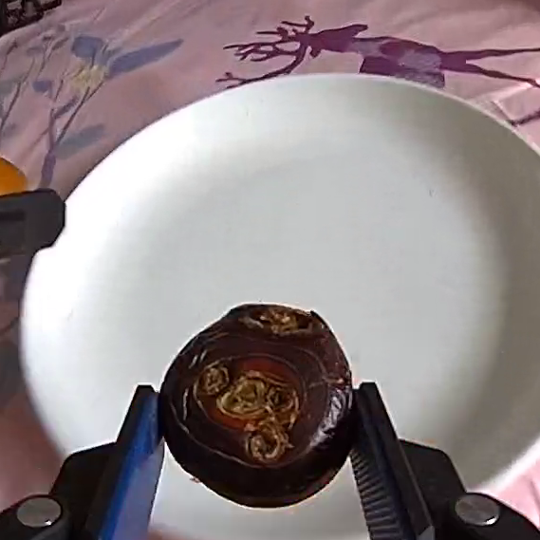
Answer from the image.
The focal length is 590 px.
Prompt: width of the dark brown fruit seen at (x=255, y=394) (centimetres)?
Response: 3.8 cm

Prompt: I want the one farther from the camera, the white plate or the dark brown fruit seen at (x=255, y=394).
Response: The white plate

